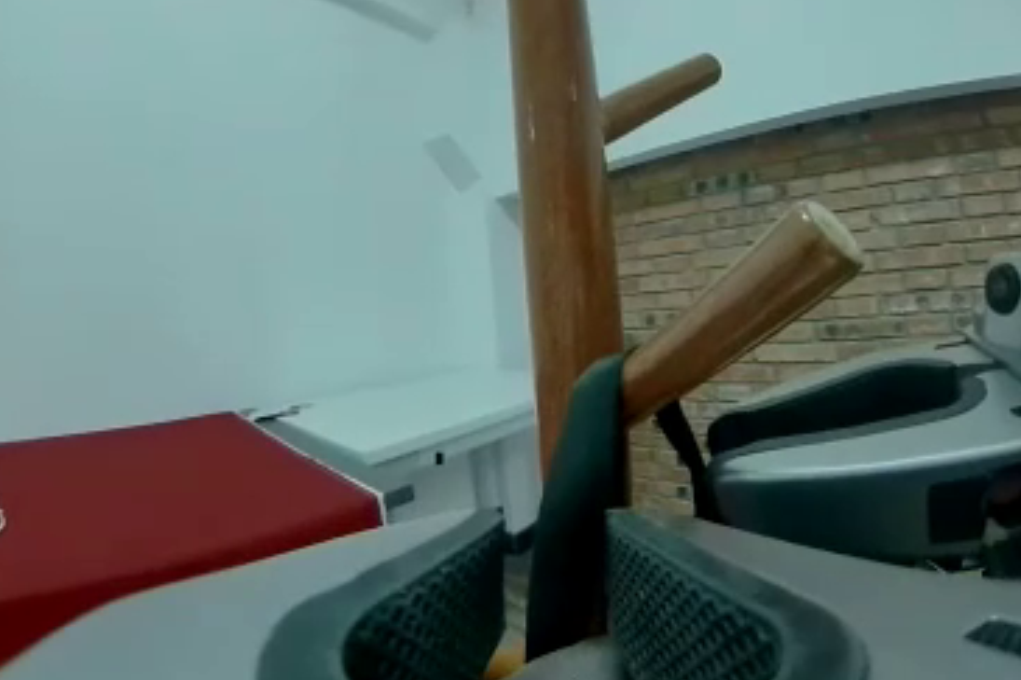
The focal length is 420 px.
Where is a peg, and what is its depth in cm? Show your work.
Position in the image: (739, 312)
Opposite edges: (708, 285), (753, 349)
Size in the image = sqrt((753 - 708)^2 + (349 - 285)^2) = 78 px
Physical size: about 1.6 cm
Distance = focal length * physical size / size in the image = 420 * 1.6 / 78 = 8.6 cm
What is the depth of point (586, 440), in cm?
10.8
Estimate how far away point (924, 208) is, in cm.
88.8
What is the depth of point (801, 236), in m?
0.07
